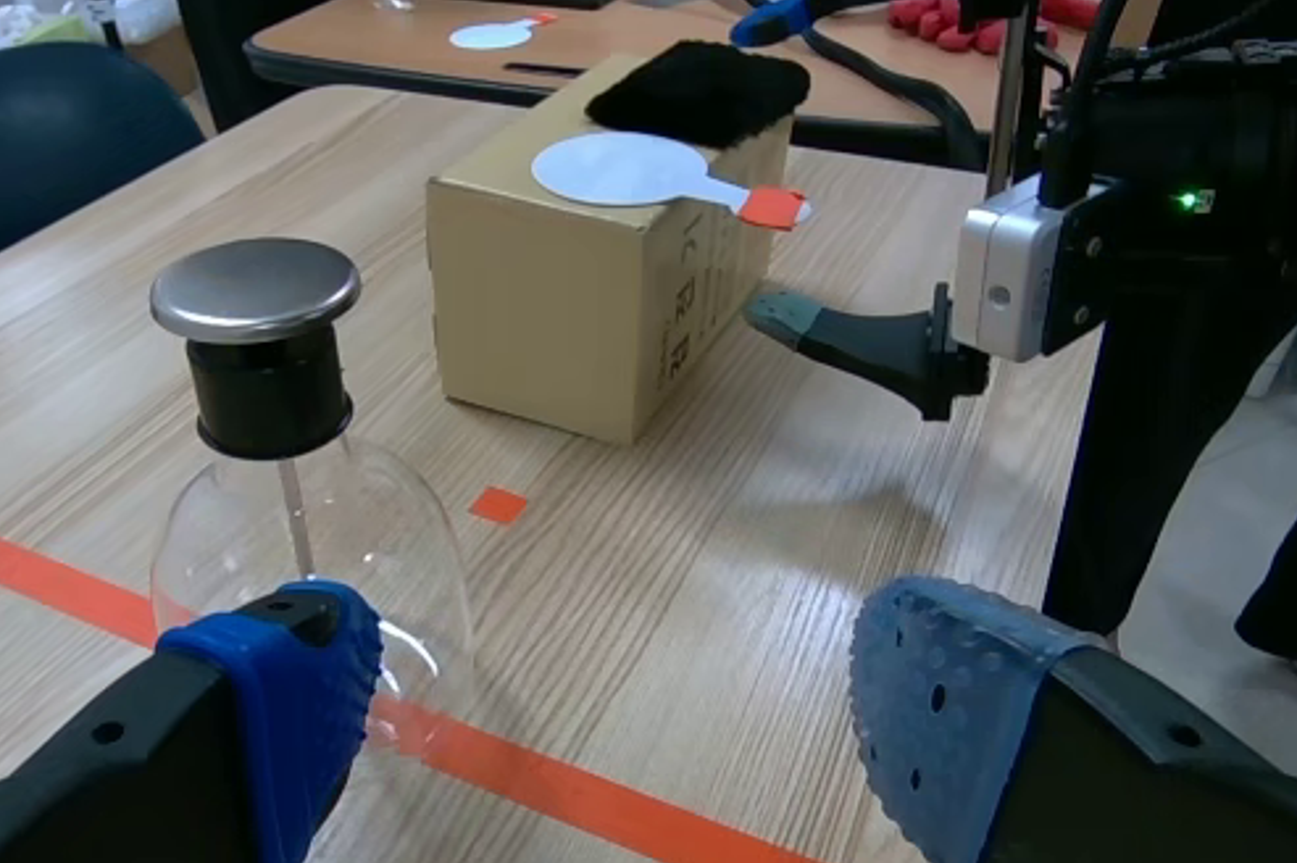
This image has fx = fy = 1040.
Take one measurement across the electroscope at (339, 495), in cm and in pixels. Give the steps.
Real span ≈ 7.3 cm
Edge pixels: (176, 497), (434, 495)
Apparent span = √((434 − 176)² + (497 − 495)²) = 258 px
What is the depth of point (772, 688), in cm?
34.8
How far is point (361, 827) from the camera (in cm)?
31.4
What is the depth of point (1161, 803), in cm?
8.5
